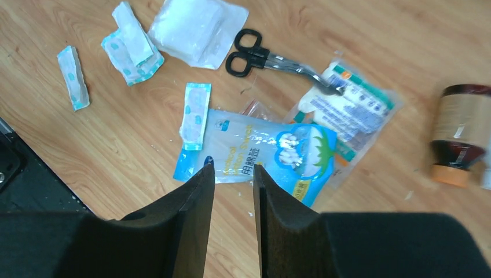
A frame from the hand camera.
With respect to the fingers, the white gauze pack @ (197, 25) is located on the left.
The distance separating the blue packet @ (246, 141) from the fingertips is 0.125 metres.
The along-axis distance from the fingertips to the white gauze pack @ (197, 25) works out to 0.224 metres.
